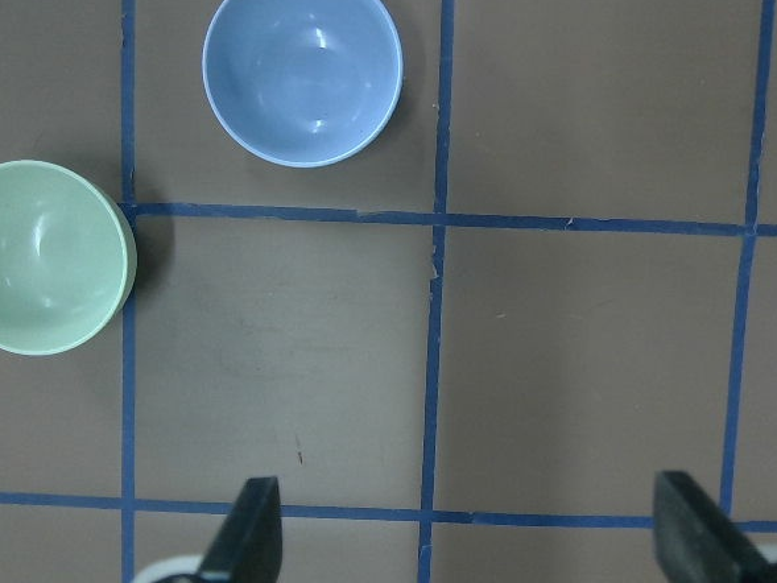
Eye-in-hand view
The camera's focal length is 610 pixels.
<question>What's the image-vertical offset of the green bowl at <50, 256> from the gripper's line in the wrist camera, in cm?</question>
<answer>3.2 centimetres up</answer>
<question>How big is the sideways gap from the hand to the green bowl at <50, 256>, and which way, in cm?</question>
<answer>29.6 centimetres left</answer>
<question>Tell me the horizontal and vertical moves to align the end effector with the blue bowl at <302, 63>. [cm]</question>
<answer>9.9 centimetres left; 17.6 centimetres up</answer>
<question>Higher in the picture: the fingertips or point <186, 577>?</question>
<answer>the fingertips</answer>
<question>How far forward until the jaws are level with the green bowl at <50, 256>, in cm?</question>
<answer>31.4 centimetres</answer>
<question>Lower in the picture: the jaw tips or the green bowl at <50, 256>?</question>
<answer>the jaw tips</answer>
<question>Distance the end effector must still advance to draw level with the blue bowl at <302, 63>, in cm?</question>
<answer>31.7 centimetres</answer>
